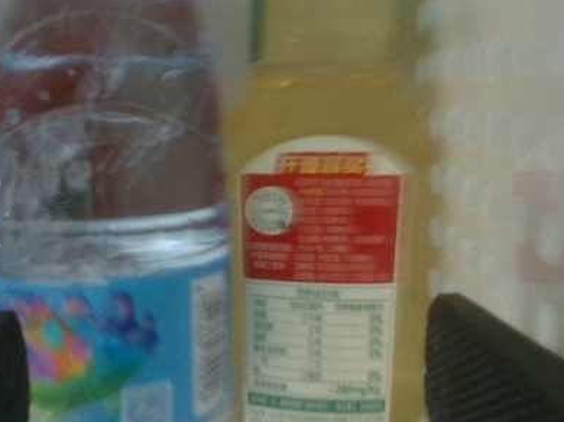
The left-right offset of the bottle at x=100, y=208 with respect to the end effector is 33 mm left.
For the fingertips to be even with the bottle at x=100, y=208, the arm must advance 58 mm.
